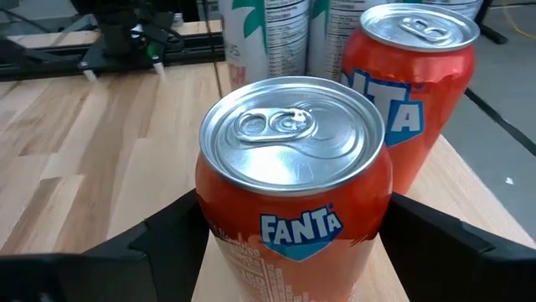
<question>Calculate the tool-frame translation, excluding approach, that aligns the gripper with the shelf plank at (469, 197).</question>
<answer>right 13.8 centimeters, then down 4.9 centimeters</answer>
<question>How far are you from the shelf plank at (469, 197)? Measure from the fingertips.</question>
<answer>about 16.8 centimeters</answer>
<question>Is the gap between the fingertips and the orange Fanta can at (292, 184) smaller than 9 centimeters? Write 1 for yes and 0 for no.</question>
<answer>1</answer>
